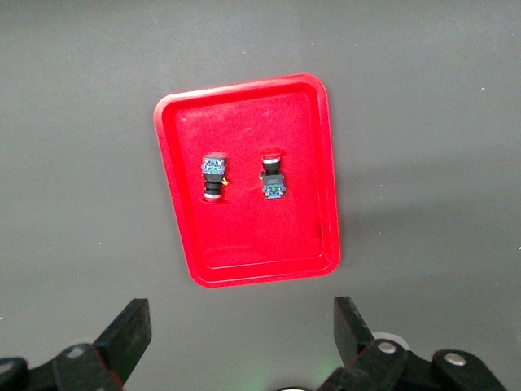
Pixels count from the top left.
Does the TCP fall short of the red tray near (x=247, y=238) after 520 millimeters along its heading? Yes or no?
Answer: No.
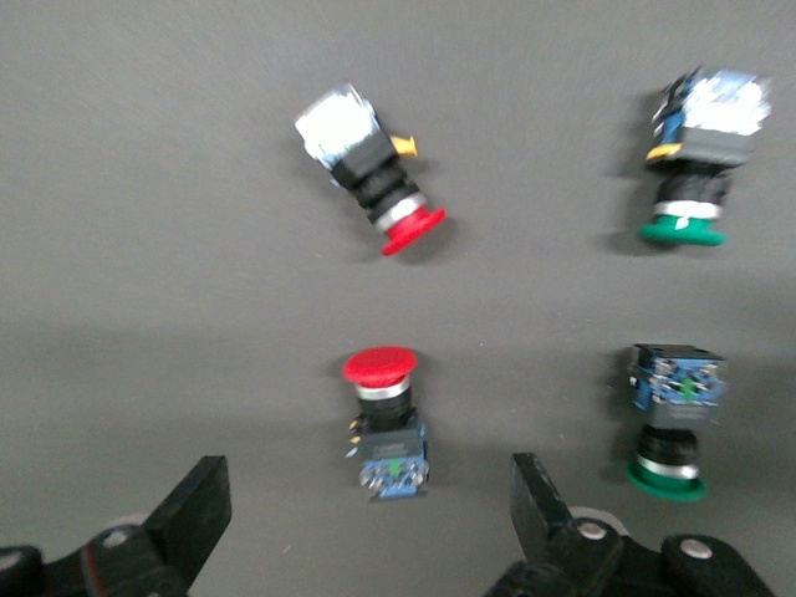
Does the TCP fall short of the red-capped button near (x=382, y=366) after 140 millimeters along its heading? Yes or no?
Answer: No.
